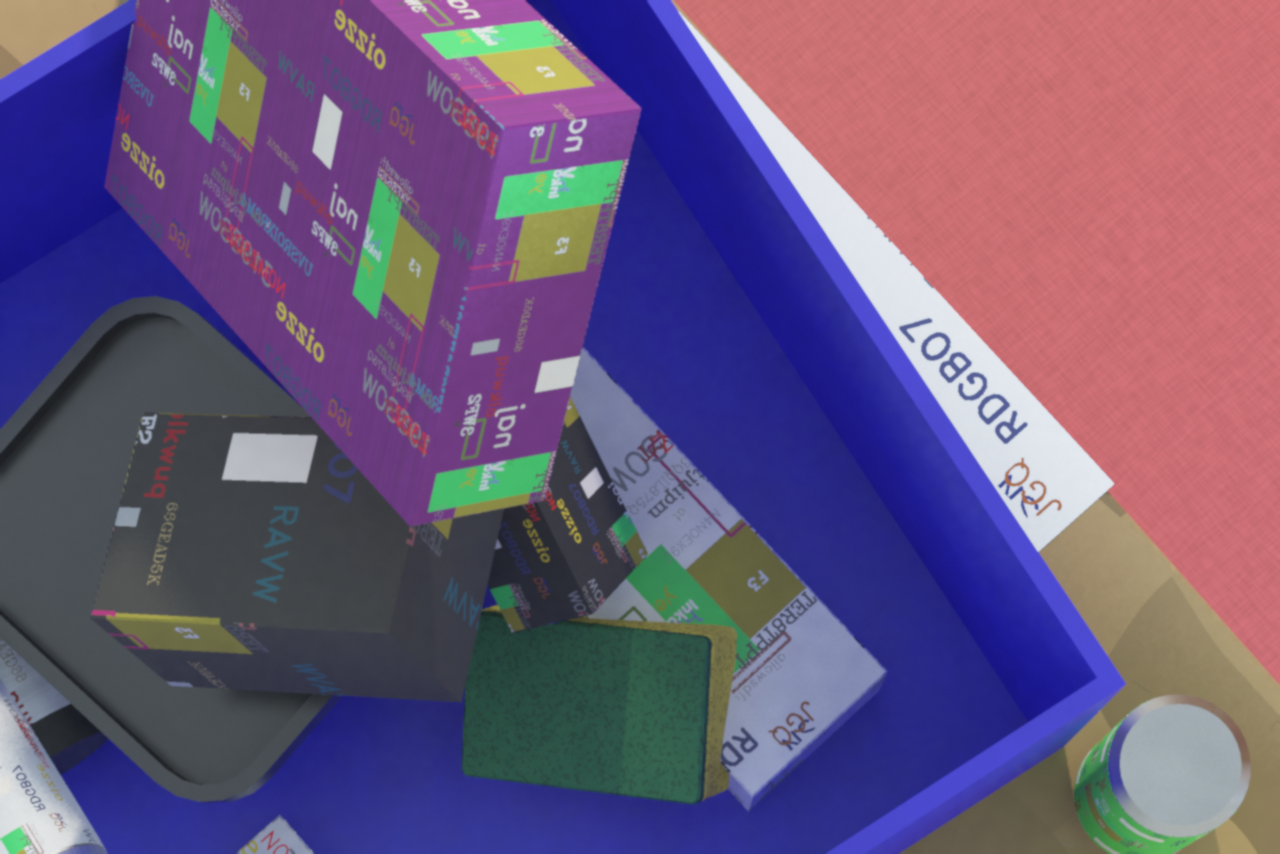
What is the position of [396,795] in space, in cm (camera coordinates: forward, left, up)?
(169.0, 9.7, -14.7)

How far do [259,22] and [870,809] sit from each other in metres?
0.438

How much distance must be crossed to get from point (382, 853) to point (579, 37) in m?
0.343

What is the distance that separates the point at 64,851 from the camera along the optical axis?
1558 millimetres

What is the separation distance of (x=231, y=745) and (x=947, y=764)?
0.289m

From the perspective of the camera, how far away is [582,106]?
136.1 centimetres

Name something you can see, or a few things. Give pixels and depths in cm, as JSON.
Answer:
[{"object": "box", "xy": [285, 567], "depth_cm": 151.3}]

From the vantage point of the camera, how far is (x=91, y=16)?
1750 mm

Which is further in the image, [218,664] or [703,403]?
[703,403]

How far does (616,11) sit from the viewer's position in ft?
5.261

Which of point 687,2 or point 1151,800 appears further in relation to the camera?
point 687,2

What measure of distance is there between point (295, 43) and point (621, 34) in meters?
0.222

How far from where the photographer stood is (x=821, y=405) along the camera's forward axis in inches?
67.37

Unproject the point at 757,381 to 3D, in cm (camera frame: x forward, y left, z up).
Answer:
(171.9, -4.8, 1.9)

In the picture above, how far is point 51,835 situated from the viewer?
1.560 meters

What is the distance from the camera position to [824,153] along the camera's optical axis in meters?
2.557

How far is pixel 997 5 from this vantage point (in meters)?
2.573

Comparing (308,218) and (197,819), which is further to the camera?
(197,819)
